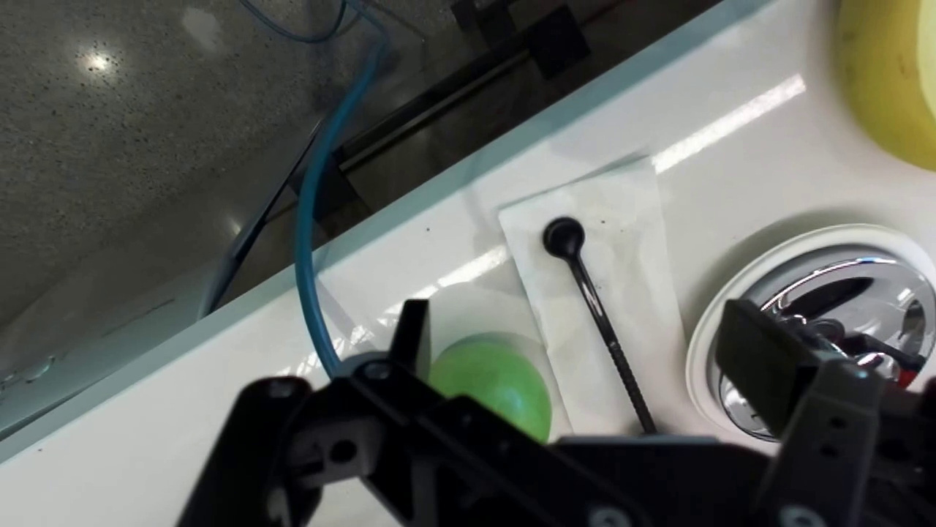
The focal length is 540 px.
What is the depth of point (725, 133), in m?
0.259
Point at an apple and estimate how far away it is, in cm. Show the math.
Location: (504, 387)
Edges: (444, 350), (550, 402)
Size in pixels = sqrt((550 - 444)^2 + (402 - 350)^2) = 118 px
Real size ≈ 6.1 cm
Depth = focal length * real size / size in pixels = 540 * 6.1 / 118 = 27.9 cm
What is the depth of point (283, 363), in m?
0.296
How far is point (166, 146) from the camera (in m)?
1.082
